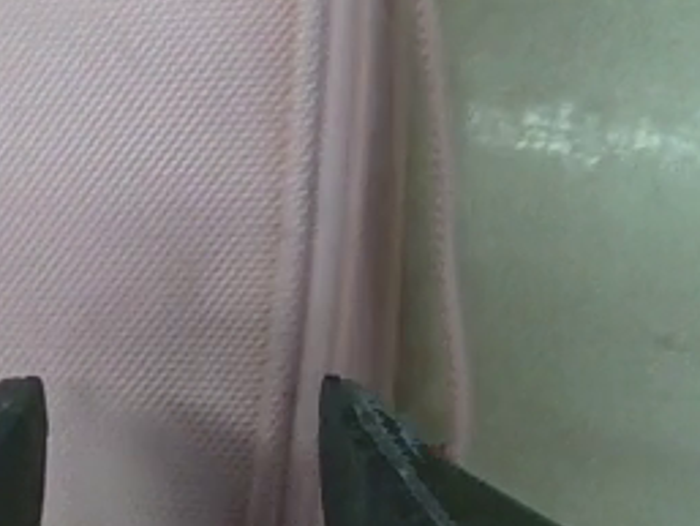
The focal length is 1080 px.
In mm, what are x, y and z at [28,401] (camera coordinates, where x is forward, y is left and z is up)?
(133, 41, -18)

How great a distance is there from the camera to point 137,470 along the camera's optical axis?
0.521 feet

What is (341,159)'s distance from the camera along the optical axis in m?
0.153

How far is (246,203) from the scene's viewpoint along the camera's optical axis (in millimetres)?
153

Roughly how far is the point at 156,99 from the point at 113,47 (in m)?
0.011

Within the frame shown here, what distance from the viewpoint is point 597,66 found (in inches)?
9.54

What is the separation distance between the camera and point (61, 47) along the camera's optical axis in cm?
15.8

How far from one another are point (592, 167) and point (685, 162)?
19mm

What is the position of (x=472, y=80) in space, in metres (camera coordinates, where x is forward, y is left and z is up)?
(0.247, -0.026, 0.041)

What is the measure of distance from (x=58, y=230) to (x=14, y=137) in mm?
16

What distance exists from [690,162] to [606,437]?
0.061 metres

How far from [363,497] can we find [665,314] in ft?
0.463

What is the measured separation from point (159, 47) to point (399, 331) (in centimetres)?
11.1

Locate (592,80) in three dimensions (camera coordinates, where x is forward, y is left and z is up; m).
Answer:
(0.243, -0.051, 0.039)

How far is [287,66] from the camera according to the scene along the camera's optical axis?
0.151m

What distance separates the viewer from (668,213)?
0.788 feet

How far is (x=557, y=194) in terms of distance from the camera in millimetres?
244

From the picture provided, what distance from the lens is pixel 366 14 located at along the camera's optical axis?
155 mm
